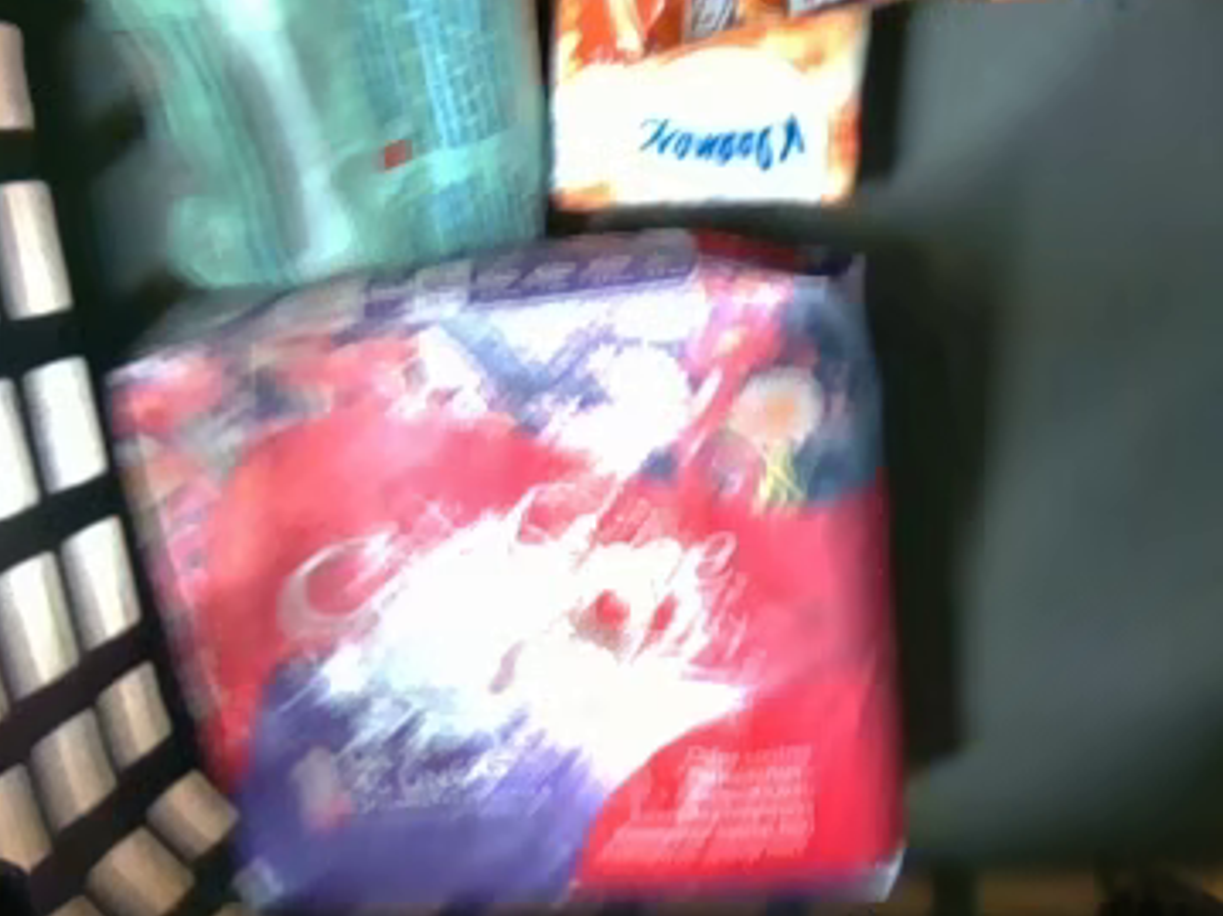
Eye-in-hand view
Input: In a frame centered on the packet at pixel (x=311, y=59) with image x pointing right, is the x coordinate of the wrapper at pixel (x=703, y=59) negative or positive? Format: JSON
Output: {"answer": "positive"}
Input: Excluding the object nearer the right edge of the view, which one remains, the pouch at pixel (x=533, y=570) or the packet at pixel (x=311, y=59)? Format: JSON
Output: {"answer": "the packet"}
